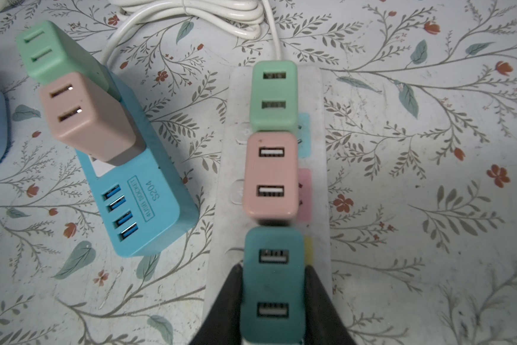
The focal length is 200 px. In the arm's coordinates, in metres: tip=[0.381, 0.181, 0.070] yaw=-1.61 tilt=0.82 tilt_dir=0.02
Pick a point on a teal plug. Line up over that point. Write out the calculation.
Teal plug: pixel (272, 285)
Spot straight below the gripper: (271, 276)
Gap right in the picture ≈ 0.001 m
Gap up in the picture ≈ -0.001 m
Picture right, in the arm's axes = (cos(yaw), sin(yaw)) = (cos(-1.61), sin(-1.61)) = (-0.039, -0.999)
Picture up, in the arm's axes = (-sin(yaw), cos(yaw)) = (0.999, -0.039)
Move = gap right · picture right + gap up · picture up = 0.001 · (-0.039, -0.999) + (-0.001) · (0.999, -0.039) = (-0.001, -0.001) m
Goal = tip + move = (0.381, 0.181) + (-0.001, -0.001) = (0.380, 0.180) m
Distance to move = √((-0.001)² + (-0.001)²) = 0.001 m
Lined up before moving (within 0.02 m)? 0.001 < 0.02, so yes
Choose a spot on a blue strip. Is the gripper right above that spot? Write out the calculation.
Blue strip: pixel (153, 216)
Spot straight below the gripper: (271, 276)
Gap right in the picture ≈ -0.083 m
Gap up in the picture ≈ 0.029 m
Picture right, in the arm's axes = (cos(yaw), sin(yaw)) = (cos(-1.61), sin(-1.61)) = (-0.039, -0.999)
Picture up, in the arm's axes = (-sin(yaw), cos(yaw)) = (0.999, -0.039)
Move = gap right · picture right + gap up · picture up = -0.083 · (-0.039, -0.999) + 0.029 · (0.999, -0.039) = (0.032, 0.082) m
Goal = tip + move = (0.381, 0.181) + (0.032, 0.082) = (0.413, 0.263) m
Distance to move = √(0.032² + 0.082²) = 0.088 m
Lined up (within 0.02 m)? 0.088 ≥ 0.02, so no
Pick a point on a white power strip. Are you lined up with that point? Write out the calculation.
White power strip: pixel (226, 173)
Spot straight below the gripper: (271, 276)
Gap right in the picture ≈ -0.035 m
Gap up in the picture ≈ 0.057 m
Picture right, in the arm's axes = (cos(yaw), sin(yaw)) = (cos(-1.61), sin(-1.61)) = (-0.039, -0.999)
Picture up, in the arm's axes = (-sin(yaw), cos(yaw)) = (0.999, -0.039)
Move = gap right · picture right + gap up · picture up = -0.035 · (-0.039, -0.999) + 0.057 · (0.999, -0.039) = (0.058, 0.033) m
Goal = tip + move = (0.381, 0.181) + (0.058, 0.033) = (0.439, 0.214) m
Distance to move = √(0.058² + 0.033²) = 0.067 m
Lined up (within 0.02 m)? 0.067 ≥ 0.02, so no
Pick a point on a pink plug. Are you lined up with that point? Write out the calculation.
Pink plug: pixel (270, 173)
Spot straight below the gripper: (271, 276)
Gap right in the picture ≈ 0.000 m
Gap up in the picture ≈ 0.042 m
Picture right, in the arm's axes = (cos(yaw), sin(yaw)) = (cos(-1.61), sin(-1.61)) = (-0.039, -0.999)
Picture up, in the arm's axes = (-sin(yaw), cos(yaw)) = (0.999, -0.039)
Move = gap right · picture right + gap up · picture up = 0.000 · (-0.039, -0.999) + 0.042 · (0.999, -0.039) = (0.042, -0.002) m
Goal = tip + move = (0.381, 0.181) + (0.042, -0.002) = (0.423, 0.179) m
Distance to move = √(0.042² + (-0.002)²) = 0.042 m
Lined up (within 0.02 m)? 0.042 ≥ 0.02, so no
